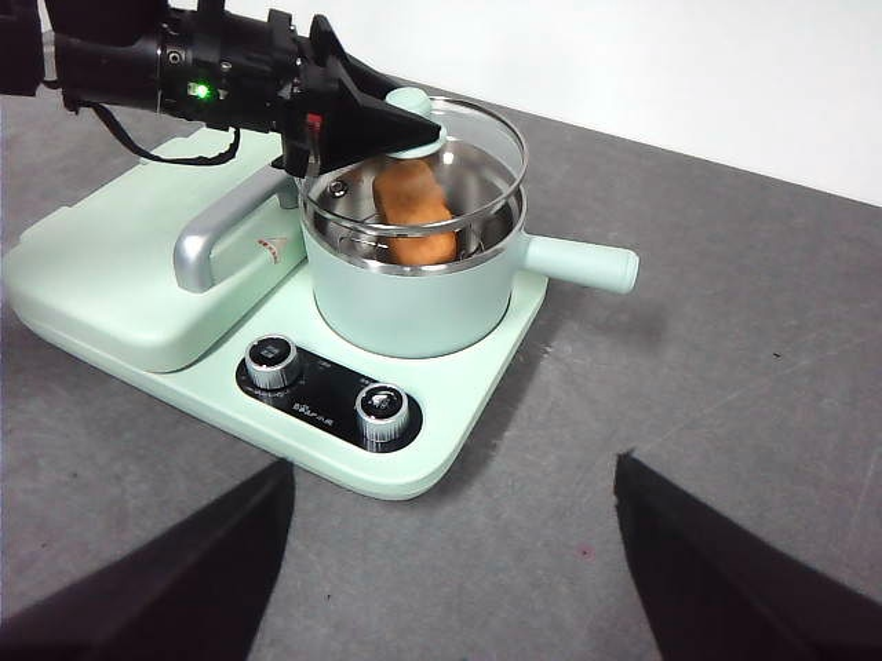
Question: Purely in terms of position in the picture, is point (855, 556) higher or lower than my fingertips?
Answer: Lower

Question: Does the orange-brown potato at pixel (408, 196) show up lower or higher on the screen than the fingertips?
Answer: Higher

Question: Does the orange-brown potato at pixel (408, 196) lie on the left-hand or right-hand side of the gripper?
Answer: Left

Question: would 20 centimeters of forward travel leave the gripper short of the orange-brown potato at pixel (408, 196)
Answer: Yes

